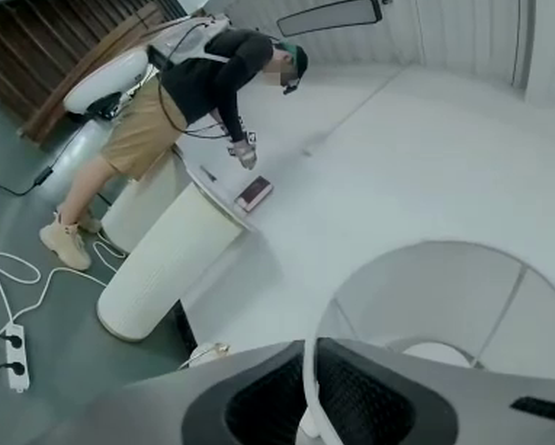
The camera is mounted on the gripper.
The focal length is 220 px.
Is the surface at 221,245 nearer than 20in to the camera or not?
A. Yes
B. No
B.
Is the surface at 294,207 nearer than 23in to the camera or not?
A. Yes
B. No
B.
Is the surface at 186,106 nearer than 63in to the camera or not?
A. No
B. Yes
B.
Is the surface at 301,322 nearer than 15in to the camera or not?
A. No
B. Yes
A.
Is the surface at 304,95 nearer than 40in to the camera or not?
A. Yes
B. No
B.
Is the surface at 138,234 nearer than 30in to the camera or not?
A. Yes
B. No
B.
